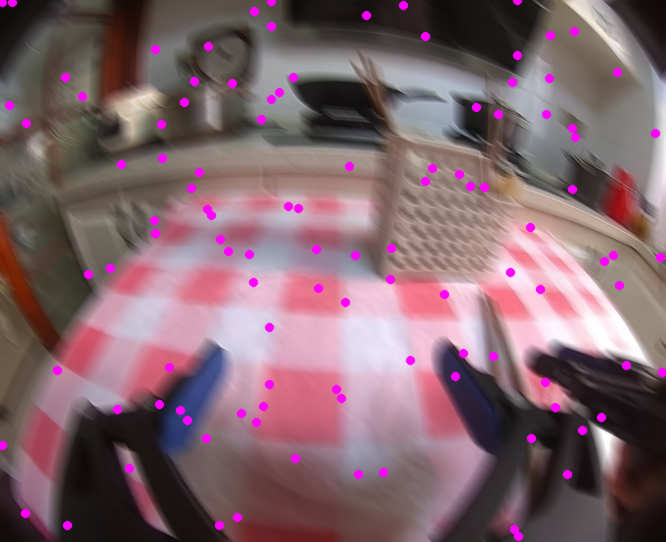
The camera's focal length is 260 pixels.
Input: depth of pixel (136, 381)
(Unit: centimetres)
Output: 14.8
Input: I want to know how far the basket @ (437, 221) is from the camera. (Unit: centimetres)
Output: 23.5
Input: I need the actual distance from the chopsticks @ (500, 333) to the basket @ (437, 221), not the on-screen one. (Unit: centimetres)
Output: 13.0
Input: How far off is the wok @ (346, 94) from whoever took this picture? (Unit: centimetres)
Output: 51.8
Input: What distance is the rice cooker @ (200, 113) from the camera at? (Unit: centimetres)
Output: 53.5
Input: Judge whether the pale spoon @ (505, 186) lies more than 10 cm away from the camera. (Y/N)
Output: Y.
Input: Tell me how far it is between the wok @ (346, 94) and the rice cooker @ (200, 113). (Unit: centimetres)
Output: 39.6
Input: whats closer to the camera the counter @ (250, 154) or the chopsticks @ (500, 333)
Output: chopsticks
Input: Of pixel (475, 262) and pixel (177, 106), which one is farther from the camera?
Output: pixel (177, 106)
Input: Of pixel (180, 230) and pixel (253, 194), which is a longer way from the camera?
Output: pixel (253, 194)
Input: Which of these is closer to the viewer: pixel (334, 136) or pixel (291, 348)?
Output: pixel (291, 348)
